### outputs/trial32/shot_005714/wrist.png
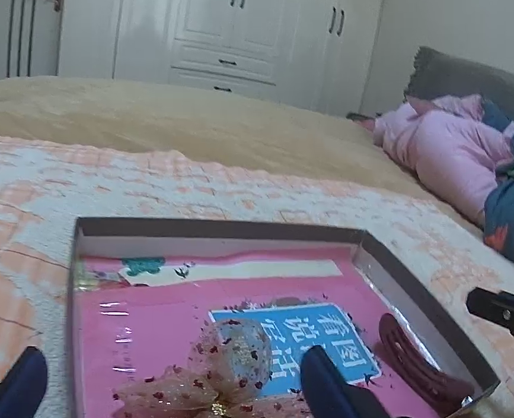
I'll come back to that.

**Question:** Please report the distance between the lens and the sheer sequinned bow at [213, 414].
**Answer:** Roughly 161 millimetres.

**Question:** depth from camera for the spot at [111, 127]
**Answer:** Roughly 665 millimetres.

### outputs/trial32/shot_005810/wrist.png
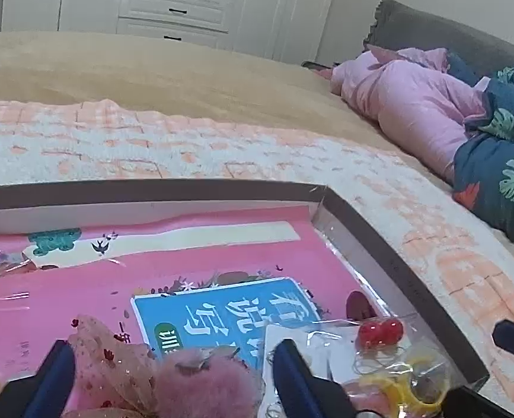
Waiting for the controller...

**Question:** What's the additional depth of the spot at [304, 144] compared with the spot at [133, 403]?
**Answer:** Roughly 449 millimetres.

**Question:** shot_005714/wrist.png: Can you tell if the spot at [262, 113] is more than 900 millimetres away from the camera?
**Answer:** Yes.

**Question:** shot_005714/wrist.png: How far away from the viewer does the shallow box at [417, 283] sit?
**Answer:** Roughly 332 millimetres.

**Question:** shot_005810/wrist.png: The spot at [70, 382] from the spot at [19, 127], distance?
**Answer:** Roughly 367 millimetres.

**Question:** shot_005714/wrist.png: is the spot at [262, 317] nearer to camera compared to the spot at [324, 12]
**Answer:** Yes.

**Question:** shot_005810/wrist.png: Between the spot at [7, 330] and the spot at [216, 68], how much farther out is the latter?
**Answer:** Roughly 898 millimetres.

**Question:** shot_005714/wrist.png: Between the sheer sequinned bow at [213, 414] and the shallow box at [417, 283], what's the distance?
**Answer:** Roughly 250 millimetres.

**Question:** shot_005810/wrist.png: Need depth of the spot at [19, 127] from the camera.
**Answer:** Roughly 346 millimetres.

